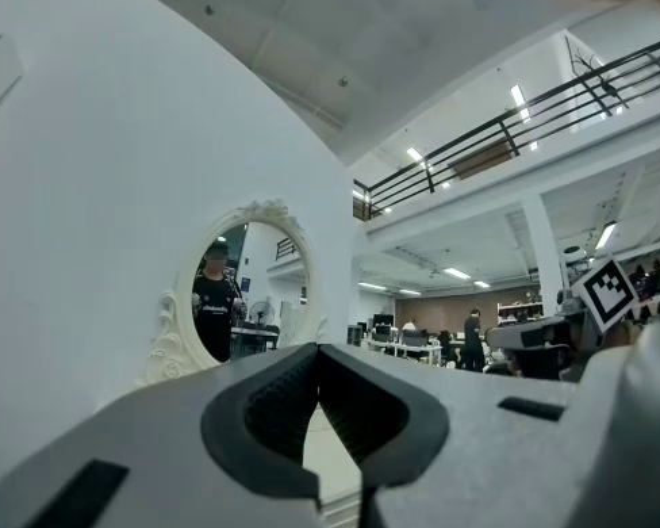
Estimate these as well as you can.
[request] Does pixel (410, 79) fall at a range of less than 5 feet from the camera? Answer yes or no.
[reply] No.
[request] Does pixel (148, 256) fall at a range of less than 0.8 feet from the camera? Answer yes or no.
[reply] No.
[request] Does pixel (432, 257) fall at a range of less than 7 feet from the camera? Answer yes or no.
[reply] No.
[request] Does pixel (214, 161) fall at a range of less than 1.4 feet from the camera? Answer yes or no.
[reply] No.
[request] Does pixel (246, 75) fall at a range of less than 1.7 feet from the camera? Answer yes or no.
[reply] No.
